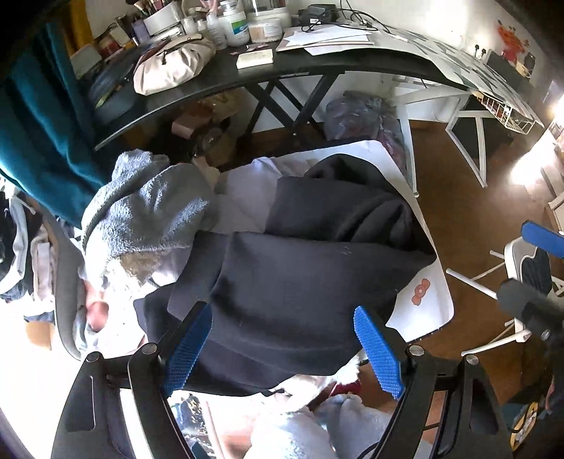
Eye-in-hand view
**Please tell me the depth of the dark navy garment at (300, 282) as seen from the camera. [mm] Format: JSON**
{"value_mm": 218}

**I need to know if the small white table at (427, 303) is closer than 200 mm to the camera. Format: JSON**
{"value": false}

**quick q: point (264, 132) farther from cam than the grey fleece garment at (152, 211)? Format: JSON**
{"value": true}

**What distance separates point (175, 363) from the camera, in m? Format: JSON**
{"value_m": 0.066}

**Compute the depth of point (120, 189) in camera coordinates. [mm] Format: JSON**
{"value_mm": 263}

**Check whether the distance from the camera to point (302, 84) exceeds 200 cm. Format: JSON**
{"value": false}

